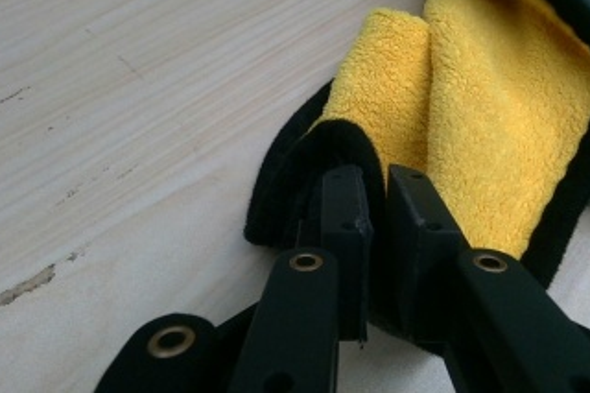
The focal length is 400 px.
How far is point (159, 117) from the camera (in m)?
0.169
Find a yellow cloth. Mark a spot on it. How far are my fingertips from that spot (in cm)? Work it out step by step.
Where the fingertips would meet: at (371, 198), depth ≈ 11.4 cm
Yellow cloth: at (469, 85), depth ≈ 14.5 cm
Forward = object depth − fingertip depth = 14.5 − 11.4 = 3.1 cm
Right of the fingertips ≈ 3.8 cm
Down from the fingertips ≈ -3.9 cm
Total distance = √(forward² + right² + down²) = √(3.1² + 3.8² + (-3.9)²) = 6.3 cm
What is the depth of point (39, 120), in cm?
16.2
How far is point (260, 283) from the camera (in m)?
0.136
